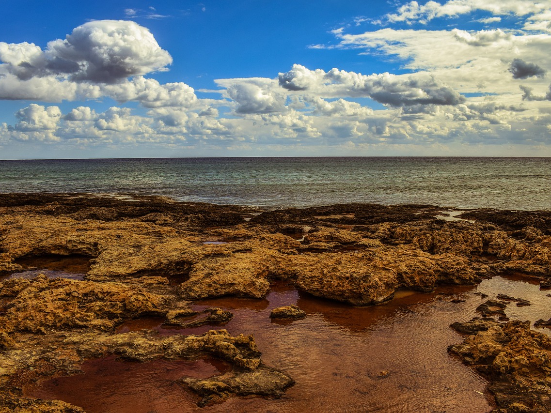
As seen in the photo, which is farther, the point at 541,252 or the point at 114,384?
the point at 541,252

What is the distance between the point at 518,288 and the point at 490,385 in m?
5.77

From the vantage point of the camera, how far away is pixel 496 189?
1681 inches

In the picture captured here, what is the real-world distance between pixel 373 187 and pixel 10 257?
40301 millimetres

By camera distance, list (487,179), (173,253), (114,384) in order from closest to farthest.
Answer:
(114,384), (173,253), (487,179)

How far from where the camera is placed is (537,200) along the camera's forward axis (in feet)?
105

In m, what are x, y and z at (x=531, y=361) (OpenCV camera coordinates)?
(4.33, 2.63, 6.10)

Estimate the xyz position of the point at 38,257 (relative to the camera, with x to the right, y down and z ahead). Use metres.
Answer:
(-8.47, 1.82, 12.89)

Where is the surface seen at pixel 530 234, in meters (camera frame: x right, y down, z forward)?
(10.92, 1.18, 15.45)

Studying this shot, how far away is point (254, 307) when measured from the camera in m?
9.03

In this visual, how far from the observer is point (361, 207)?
26.0 meters

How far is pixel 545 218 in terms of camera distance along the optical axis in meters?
19.7

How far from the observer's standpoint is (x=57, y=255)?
13.0 meters

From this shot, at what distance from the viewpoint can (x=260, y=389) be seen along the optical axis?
5718mm

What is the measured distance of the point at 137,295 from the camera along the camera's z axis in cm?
832

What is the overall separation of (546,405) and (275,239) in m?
9.98

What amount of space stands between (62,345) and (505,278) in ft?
39.9

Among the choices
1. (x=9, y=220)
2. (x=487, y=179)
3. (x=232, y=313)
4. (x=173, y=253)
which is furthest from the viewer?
(x=487, y=179)

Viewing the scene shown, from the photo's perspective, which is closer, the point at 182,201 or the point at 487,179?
the point at 182,201

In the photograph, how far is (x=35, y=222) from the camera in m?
16.1

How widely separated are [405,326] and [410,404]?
276 centimetres

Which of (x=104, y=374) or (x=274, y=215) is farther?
(x=274, y=215)

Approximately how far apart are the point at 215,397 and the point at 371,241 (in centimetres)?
1064
